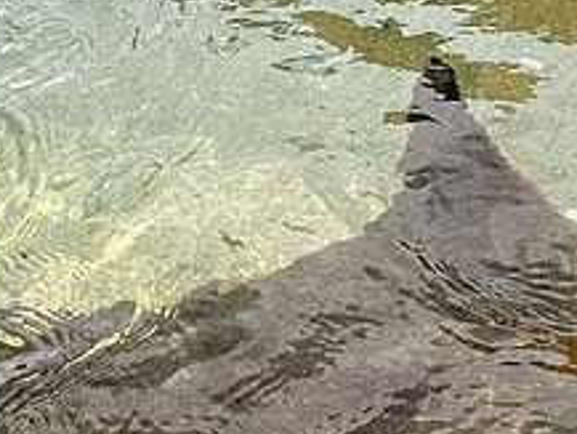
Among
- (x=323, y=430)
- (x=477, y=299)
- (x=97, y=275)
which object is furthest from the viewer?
(x=97, y=275)

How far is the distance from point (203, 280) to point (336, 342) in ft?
3.27

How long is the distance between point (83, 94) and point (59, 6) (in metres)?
0.93

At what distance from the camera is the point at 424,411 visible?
3.06 metres

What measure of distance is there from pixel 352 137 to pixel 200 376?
1963mm

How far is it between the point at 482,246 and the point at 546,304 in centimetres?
37

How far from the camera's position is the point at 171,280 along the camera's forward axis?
4.36m

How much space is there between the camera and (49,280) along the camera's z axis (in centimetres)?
447

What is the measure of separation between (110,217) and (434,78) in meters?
1.51

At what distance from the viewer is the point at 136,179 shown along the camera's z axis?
499 cm

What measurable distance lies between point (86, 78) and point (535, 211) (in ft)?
8.51

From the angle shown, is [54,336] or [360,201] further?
[360,201]

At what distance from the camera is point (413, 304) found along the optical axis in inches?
145

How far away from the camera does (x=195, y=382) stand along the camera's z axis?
3332 mm

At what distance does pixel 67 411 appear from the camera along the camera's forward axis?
332cm

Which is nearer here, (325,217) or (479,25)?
(325,217)

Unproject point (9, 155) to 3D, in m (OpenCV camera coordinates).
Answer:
(-1.30, -0.28, 5.21)

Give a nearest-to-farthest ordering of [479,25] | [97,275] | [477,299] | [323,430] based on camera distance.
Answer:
[323,430] → [477,299] → [97,275] → [479,25]

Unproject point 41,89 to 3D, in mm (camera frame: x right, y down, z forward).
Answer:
(-1236, -637, 5624)

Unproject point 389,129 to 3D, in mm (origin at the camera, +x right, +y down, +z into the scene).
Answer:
(454, -393, 5040)

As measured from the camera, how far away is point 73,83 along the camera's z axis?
5.64 metres

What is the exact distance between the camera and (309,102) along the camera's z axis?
5.31 metres

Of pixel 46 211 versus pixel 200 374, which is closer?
pixel 200 374
